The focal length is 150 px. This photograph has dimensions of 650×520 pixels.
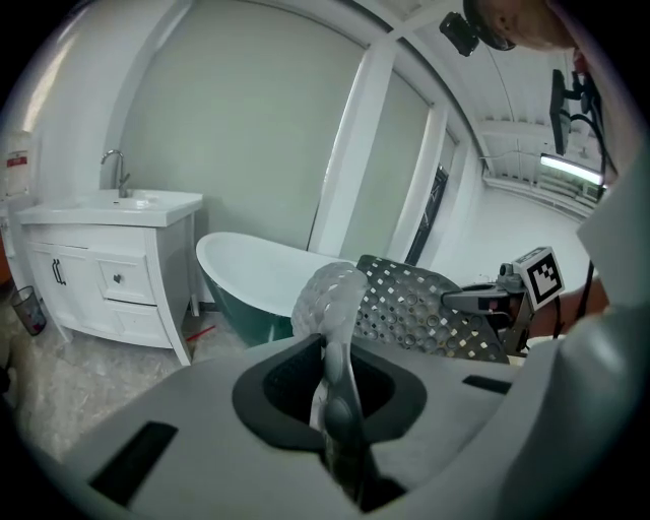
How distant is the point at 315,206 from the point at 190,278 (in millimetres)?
1042

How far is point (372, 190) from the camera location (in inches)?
52.22

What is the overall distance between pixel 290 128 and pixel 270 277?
104.7cm

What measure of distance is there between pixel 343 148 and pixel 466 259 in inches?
128.60

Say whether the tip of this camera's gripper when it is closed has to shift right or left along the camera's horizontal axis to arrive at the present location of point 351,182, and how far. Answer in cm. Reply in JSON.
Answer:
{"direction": "right", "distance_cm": 19.7}

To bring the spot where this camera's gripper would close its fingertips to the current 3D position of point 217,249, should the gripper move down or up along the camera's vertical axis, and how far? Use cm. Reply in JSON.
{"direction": "up", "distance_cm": 10.1}

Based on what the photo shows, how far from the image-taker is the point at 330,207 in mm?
1086

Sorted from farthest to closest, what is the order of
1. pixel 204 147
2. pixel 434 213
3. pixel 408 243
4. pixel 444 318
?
pixel 434 213 → pixel 408 243 → pixel 204 147 → pixel 444 318

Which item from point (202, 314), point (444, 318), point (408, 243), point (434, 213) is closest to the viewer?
point (444, 318)

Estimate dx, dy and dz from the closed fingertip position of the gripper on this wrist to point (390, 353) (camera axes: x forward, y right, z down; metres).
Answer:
(-0.043, 0.025, -0.006)

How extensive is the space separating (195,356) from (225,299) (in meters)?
0.706

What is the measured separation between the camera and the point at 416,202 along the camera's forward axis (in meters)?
1.487

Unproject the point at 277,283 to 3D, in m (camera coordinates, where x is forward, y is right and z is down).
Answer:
(1.018, -0.318, 0.164)

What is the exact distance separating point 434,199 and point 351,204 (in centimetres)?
177.0

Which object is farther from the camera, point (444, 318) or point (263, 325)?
point (263, 325)

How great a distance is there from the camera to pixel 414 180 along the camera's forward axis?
1.482 meters

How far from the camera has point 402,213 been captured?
5.321 ft

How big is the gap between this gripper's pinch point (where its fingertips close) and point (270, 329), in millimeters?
368

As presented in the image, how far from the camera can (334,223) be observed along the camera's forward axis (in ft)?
3.798

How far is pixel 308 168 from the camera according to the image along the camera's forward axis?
1.046m

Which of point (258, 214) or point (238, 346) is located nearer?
point (238, 346)

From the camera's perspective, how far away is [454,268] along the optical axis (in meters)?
2.627

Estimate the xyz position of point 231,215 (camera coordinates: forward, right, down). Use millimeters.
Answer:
(951, -647, -306)

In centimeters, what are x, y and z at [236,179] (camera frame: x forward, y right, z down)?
(86.9, -58.4, -53.5)

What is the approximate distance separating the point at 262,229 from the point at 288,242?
240 mm

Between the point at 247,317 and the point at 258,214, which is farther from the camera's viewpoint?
the point at 258,214

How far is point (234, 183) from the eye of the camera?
874 millimetres
